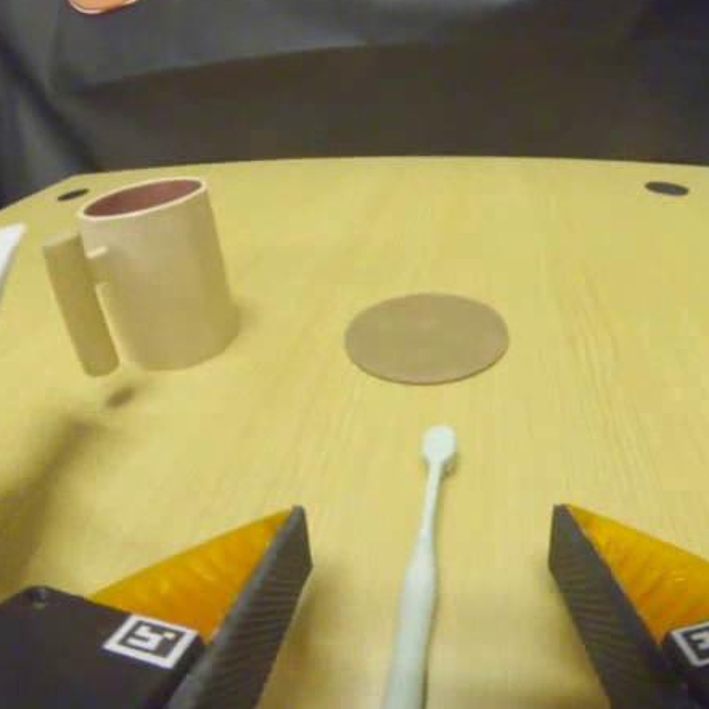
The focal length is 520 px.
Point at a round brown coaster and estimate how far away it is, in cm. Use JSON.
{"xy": [426, 338], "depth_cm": 28.1}
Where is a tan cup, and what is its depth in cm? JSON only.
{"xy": [142, 253], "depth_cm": 21.8}
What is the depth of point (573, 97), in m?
0.606
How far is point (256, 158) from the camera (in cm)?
73.4
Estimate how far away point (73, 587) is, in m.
0.124
